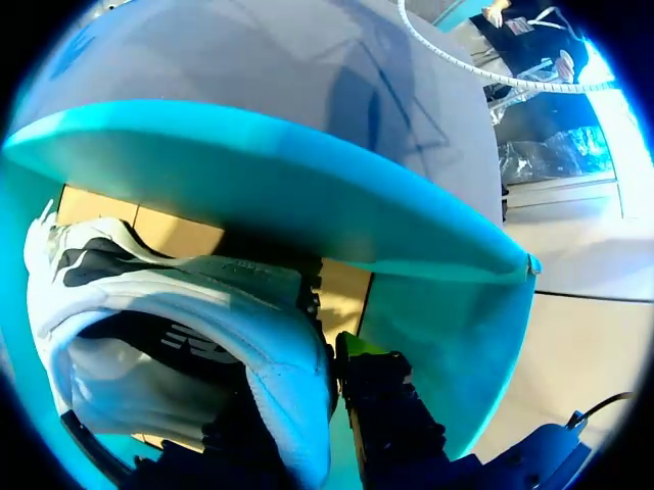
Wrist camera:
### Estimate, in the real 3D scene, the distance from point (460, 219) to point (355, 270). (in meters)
Estimated: 0.138 meters.

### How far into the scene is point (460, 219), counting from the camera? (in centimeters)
It's 4.2 centimeters away.

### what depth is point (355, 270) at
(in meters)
That's 0.178 meters.

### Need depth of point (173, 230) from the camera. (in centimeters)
The depth is 13.9 centimeters.

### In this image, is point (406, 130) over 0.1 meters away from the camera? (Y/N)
Y

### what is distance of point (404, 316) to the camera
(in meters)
About 0.128 meters.

